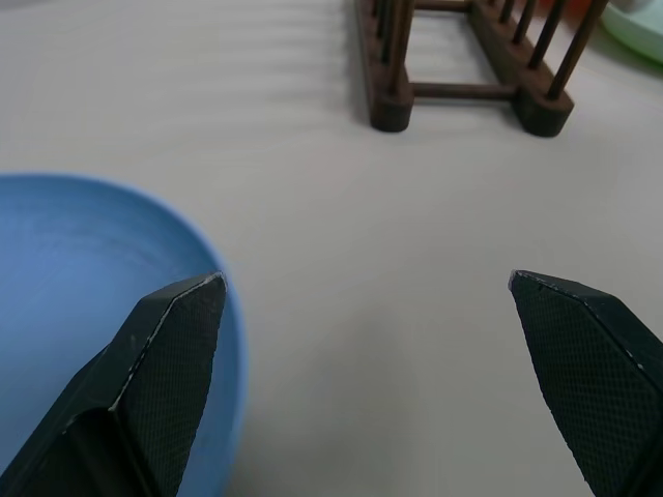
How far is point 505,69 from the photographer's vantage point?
0.282 metres

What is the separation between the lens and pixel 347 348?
149 millimetres

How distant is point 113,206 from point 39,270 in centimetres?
3.9

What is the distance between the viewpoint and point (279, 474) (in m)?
0.114

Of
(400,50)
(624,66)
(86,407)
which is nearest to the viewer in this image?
(86,407)

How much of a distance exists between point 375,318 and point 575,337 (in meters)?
0.088

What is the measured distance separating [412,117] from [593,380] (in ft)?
0.703

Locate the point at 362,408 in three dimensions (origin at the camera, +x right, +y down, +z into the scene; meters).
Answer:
(0.010, 0.052, 0.133)

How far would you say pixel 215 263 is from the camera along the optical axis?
0.155 meters

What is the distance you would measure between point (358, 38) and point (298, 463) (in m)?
0.318

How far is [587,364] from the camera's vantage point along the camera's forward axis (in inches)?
2.85

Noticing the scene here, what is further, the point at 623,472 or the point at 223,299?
the point at 223,299

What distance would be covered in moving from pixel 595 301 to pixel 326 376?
0.293 feet

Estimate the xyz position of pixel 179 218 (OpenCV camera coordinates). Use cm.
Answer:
(-6.2, -1.3, 16.6)

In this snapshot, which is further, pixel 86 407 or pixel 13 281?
pixel 13 281

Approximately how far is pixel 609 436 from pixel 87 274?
17.5 centimetres

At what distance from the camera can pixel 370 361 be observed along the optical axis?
0.146m

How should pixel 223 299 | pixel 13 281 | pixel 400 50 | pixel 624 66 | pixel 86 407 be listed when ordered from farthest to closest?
pixel 624 66
pixel 400 50
pixel 13 281
pixel 223 299
pixel 86 407

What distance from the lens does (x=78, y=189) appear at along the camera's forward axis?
174mm

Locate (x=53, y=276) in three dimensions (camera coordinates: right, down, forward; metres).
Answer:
(-0.113, 0.011, 0.163)

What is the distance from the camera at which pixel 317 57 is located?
12.06 inches

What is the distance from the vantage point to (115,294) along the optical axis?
158 millimetres
